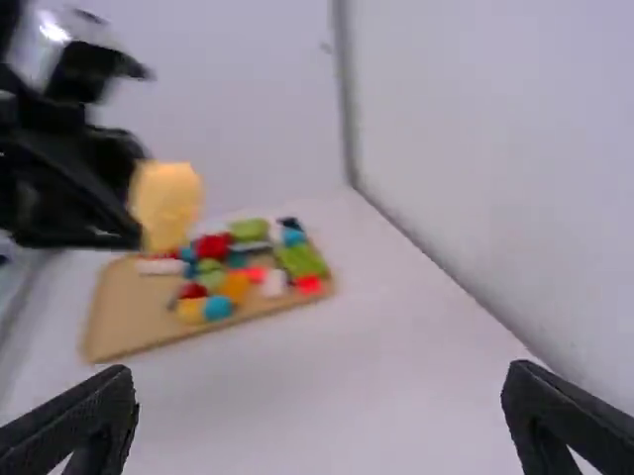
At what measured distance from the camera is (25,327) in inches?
23.86

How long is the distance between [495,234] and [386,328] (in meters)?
0.193

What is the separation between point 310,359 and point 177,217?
0.324 m

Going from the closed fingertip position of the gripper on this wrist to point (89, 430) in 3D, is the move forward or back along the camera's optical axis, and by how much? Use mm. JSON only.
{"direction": "back", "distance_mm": 18}

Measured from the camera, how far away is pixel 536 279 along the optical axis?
0.467 m

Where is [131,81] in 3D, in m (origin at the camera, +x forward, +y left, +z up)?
(0.708, 0.343, 0.295)

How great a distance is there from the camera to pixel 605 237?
369 mm

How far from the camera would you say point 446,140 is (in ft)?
1.879

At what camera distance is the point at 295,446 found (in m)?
0.397

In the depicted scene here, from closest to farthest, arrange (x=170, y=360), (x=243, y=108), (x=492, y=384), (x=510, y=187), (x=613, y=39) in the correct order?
(x=613, y=39) < (x=492, y=384) < (x=510, y=187) < (x=170, y=360) < (x=243, y=108)

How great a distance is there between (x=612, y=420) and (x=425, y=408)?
392mm

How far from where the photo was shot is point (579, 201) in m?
0.388

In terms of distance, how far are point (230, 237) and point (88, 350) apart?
0.911 feet

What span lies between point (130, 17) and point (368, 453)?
2.488 ft

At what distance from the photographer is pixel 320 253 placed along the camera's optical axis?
69.6 centimetres

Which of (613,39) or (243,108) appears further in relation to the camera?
(243,108)

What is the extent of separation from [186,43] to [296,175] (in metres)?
0.348

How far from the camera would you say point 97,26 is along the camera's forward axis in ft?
0.732

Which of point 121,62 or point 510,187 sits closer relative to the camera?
point 121,62

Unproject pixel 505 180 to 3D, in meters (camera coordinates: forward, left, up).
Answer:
(0.477, -0.232, 0.076)

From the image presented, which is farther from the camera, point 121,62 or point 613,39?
point 613,39

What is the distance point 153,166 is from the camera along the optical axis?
218mm

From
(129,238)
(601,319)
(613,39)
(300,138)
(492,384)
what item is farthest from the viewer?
(300,138)

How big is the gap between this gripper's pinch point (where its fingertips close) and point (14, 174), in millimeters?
218

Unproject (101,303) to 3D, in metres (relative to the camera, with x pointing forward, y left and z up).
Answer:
(0.635, 0.357, -0.101)

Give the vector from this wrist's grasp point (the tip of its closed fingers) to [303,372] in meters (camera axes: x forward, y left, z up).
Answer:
(0.382, 0.019, -0.126)

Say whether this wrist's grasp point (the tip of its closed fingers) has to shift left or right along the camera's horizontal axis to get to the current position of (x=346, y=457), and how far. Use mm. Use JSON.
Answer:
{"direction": "right", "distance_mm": 27}
